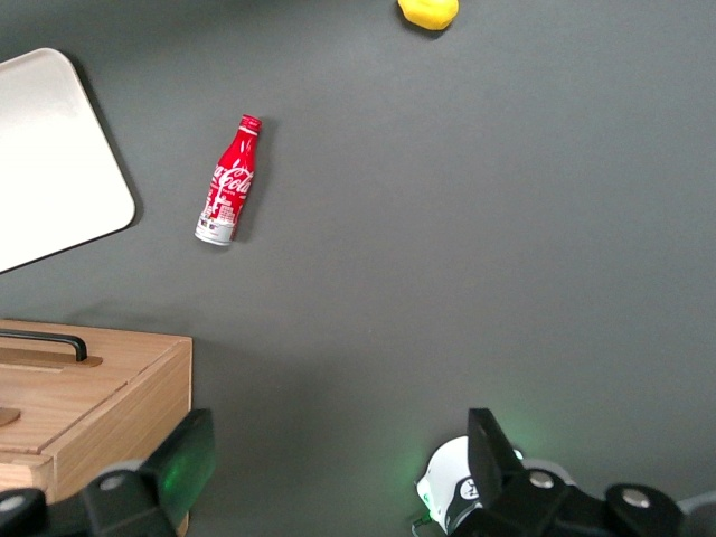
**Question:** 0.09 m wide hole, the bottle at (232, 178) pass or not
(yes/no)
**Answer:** Yes

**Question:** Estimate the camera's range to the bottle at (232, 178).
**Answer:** 596 mm

